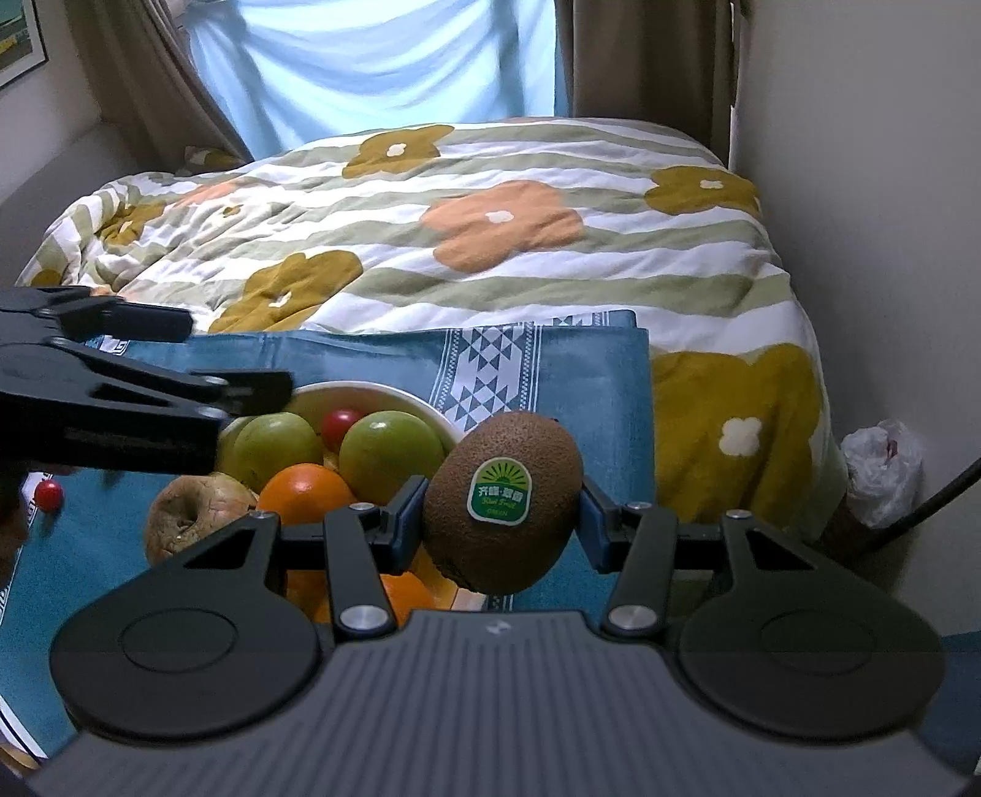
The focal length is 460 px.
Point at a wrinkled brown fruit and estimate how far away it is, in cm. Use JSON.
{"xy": [190, 512], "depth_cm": 18.6}
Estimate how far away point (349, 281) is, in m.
0.718
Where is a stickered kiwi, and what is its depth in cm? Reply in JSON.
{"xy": [504, 503], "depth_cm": 11.6}
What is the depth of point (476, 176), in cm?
88.7
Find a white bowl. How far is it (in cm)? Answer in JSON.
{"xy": [374, 391], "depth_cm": 26.5}
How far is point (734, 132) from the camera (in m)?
1.031
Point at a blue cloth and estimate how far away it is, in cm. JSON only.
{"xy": [589, 393], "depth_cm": 28.1}
